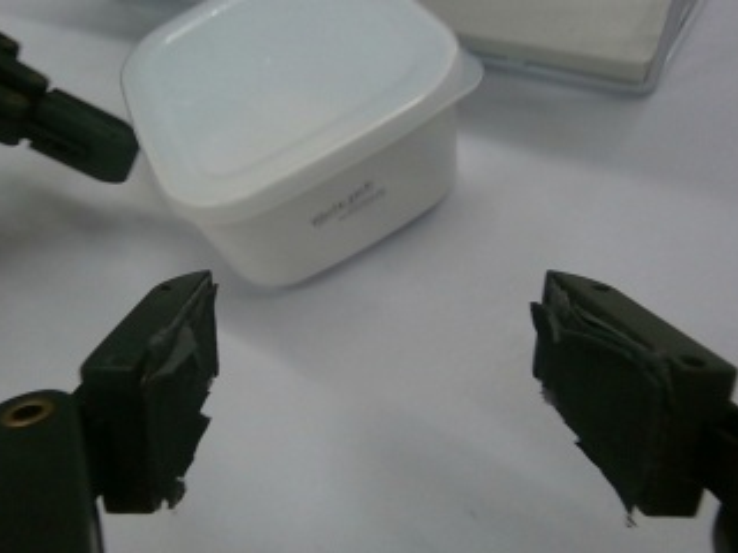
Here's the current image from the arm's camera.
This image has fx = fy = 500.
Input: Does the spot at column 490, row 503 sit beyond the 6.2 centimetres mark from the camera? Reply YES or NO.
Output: YES
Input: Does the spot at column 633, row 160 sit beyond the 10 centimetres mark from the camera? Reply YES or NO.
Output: YES
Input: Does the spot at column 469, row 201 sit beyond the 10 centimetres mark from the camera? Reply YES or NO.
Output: YES
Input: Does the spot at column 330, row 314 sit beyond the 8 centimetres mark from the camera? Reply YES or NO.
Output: YES
